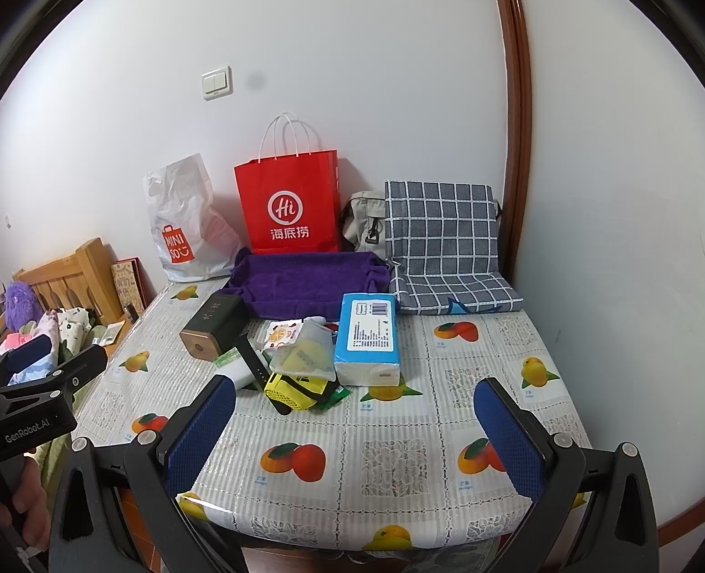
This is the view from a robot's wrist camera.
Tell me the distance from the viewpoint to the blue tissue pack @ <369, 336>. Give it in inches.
Seen from the camera, the blue tissue pack @ <369, 336> lies at a depth of 15.7 inches.
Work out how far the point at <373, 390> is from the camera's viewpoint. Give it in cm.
The range from the camera to the point at <373, 390> is 38.6 centimeters.
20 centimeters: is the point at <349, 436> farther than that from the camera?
Yes
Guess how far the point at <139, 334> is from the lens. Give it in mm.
The camera is separated from the point at <139, 334> by 503 millimeters.
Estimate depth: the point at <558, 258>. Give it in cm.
The point at <558, 258> has a depth from the camera of 53.2 centimeters.
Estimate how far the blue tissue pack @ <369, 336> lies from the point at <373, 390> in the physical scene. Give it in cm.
The blue tissue pack @ <369, 336> lies at a distance from the point at <373, 390> of about 8.0 centimeters.
